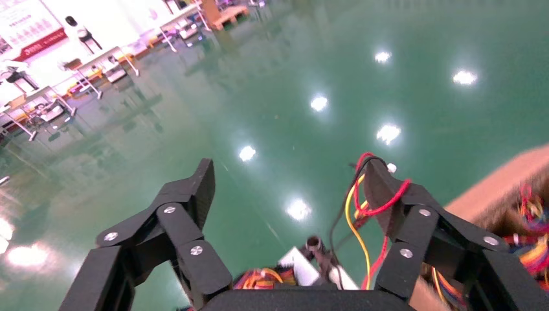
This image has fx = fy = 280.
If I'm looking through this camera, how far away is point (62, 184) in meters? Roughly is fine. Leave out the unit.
3.4
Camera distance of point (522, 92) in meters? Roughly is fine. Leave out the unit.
1.8
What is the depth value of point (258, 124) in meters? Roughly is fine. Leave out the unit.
2.6
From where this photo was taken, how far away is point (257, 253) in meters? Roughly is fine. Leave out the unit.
1.8
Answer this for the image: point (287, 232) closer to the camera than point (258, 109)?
yes
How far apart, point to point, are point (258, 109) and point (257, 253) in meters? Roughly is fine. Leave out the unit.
1.5
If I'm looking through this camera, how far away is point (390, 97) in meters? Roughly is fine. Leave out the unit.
2.2
